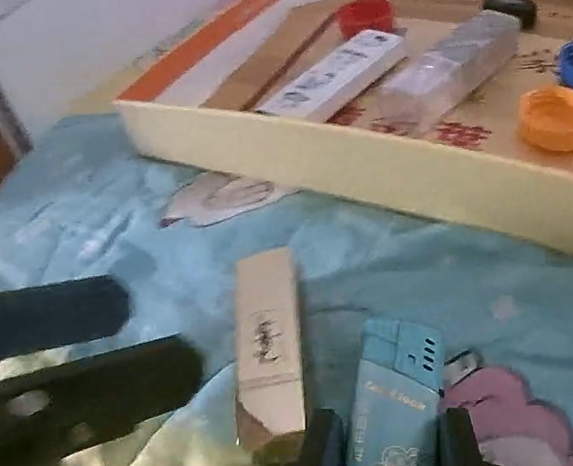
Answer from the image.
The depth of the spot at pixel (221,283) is 7 inches.
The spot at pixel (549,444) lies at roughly 4 inches from the camera.
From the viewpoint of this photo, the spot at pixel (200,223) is 8 inches away.
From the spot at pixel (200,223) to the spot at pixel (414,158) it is 3 inches.
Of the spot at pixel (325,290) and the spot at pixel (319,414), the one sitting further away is the spot at pixel (325,290).
